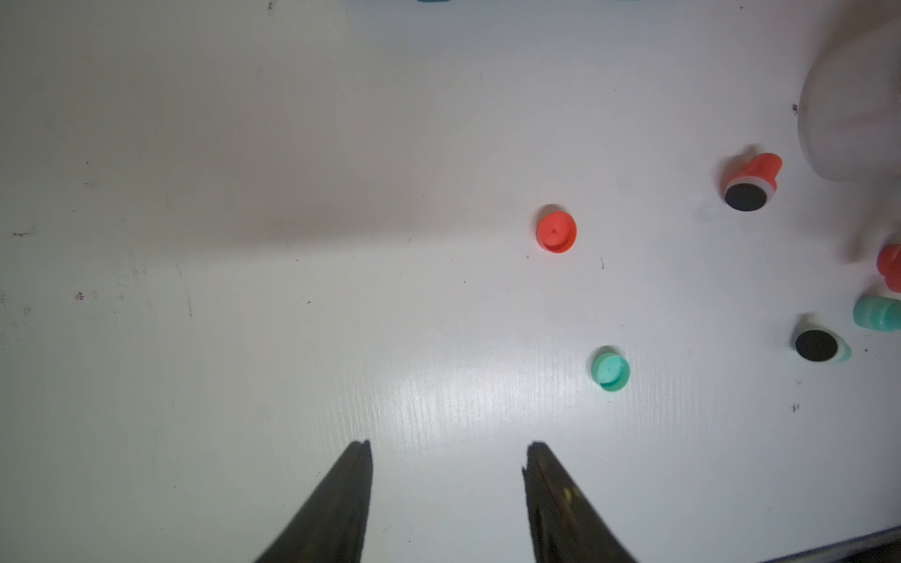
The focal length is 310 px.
If this image were projected onto a thin screen and watched from in front of the screen, would the loose red cap near (554, 231) appear to the left or right of the open red stamp?
Left.
Suppose the right side of the image were blacked out. Would the open red stamp be hidden?
Yes.
